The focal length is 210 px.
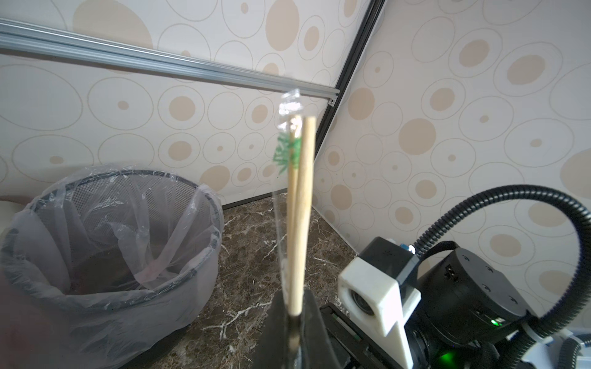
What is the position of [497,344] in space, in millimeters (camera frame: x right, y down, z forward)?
(184, 135, 185)

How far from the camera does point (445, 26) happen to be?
560 mm

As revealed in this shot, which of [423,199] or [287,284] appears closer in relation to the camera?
[287,284]

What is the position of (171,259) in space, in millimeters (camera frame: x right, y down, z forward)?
(-232, 134, 396)

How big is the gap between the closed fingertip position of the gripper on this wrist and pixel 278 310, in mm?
18

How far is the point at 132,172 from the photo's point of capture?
0.360 m

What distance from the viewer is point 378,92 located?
0.710 meters

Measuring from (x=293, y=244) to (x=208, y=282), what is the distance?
326mm

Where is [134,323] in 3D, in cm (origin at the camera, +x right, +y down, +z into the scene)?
(-19.1, 15.7, 24.9)

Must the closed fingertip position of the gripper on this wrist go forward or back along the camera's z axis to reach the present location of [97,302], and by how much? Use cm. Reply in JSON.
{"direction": "forward", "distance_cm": 11.6}

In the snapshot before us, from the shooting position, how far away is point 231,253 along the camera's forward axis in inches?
24.16

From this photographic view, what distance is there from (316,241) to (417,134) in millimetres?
477

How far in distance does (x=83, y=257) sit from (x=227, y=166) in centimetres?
40.4

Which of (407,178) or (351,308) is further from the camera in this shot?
(407,178)

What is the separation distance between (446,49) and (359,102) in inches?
10.61

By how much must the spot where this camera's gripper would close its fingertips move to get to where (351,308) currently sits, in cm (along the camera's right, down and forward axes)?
(3.9, 2.7, 4.2)

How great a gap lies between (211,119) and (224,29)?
19.7cm

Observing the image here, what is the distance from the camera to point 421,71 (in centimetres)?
61.4

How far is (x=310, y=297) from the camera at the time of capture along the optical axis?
8.7cm

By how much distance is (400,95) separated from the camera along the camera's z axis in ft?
2.186

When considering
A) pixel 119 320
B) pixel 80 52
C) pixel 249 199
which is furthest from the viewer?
pixel 249 199

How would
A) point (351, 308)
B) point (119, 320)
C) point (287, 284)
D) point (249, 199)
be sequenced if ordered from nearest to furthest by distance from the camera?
point (287, 284)
point (351, 308)
point (119, 320)
point (249, 199)

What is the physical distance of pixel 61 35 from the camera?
0.976ft

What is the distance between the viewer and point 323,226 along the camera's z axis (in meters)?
0.848

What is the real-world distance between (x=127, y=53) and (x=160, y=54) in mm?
51

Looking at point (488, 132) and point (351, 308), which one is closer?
point (351, 308)

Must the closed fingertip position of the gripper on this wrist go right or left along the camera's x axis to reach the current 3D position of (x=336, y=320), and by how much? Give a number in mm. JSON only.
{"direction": "right", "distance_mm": 38}
